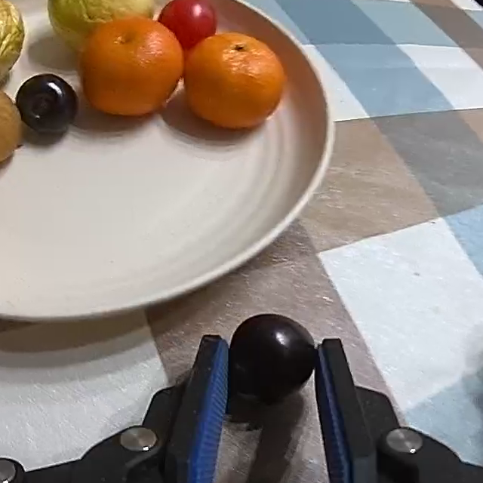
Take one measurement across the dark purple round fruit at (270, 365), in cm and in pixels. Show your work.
Physical span ≈ 2.4 cm
Edge pixels: (262, 403), (281, 315)
Apparent span = √((281 − 262)² + (403 − 315)²) = 90 px
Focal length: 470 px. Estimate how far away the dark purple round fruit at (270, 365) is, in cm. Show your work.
Distance from the camera = focal length × physical span / apparent span = 470 × 2.4 / 90 = 12.5 cm
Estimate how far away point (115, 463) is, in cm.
7.3
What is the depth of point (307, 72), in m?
0.190
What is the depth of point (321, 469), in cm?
12.4
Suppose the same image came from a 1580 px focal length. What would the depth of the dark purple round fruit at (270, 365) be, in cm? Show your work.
Distance from the camera = focal length × physical span / apparent span = 1580 × 2.4 / 90 = 42.1 cm
